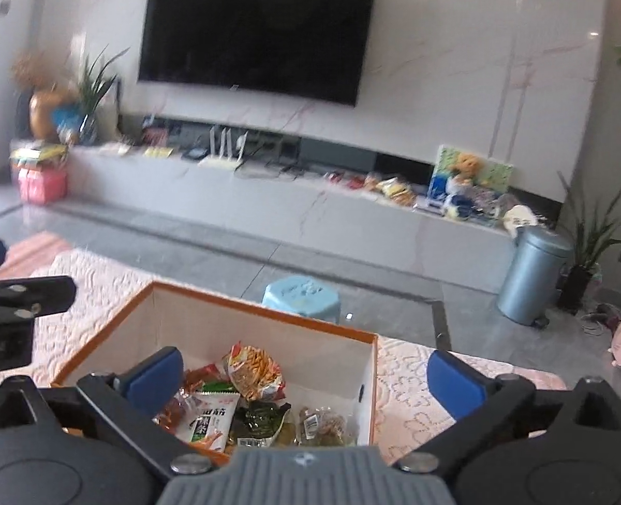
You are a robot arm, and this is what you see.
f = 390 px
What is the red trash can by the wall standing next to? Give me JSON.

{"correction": "the trash can is grayish-blue, not red", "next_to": "a potted plant with long leaves"}

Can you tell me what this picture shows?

A gripper with blue pads is in front of an open box of packaged snacks on a pale patterned cloth, in a living room with a wall-mounted TV and a long ledge holding plants and assorted items.

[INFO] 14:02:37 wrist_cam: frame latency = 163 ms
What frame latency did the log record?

163 ms

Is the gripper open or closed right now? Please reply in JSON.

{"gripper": "open"}

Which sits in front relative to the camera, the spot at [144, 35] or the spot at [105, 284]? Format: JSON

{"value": "spot at [105, 284]"}

